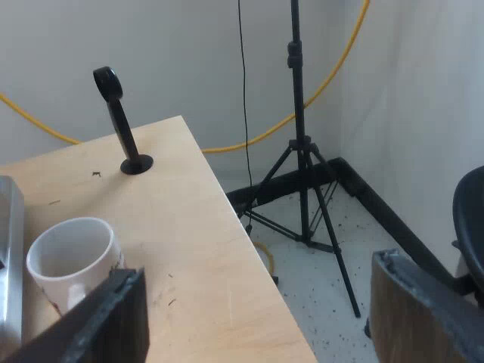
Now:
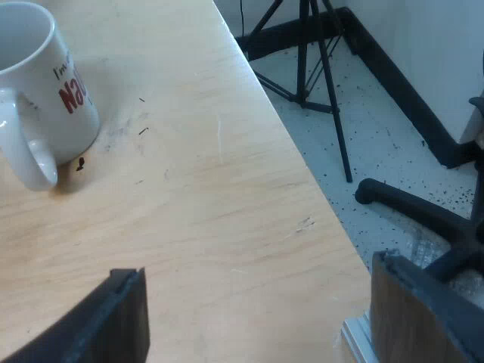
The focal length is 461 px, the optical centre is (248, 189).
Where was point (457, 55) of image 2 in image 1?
[439, 200]
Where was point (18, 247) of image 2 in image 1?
out of view
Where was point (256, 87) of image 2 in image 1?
[258, 261]
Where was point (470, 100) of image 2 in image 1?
[453, 243]
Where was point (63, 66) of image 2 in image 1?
[117, 262]
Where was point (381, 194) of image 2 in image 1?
hidden
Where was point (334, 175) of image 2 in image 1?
[343, 310]
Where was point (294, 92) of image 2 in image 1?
[299, 233]
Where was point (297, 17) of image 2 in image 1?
[297, 169]
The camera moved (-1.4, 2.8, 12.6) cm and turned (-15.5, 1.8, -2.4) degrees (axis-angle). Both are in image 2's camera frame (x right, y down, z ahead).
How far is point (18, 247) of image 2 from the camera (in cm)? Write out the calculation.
In image 1: out of view, so can't triangulate
Depth ≈ 32.5 cm
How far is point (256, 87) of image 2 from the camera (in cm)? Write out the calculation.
In image 1: (258, 261)
Lens distortion: small
Without the rotation = (258, 261) rotated by (15.5, -1.8, 2.4) degrees = (243, 136)
Shift in y = 136 − 87 = 49 px
Pixels from centre = 136 − 189 = -53 px
Depth = (focal length × move down − pixels from centre × move ahead) / shift = (461 × 2.8 − (-53) × 12.6) / 49 = (1290.8 − (-667.8)) / 49 = 1958.6 / 49 = 40.0 cm
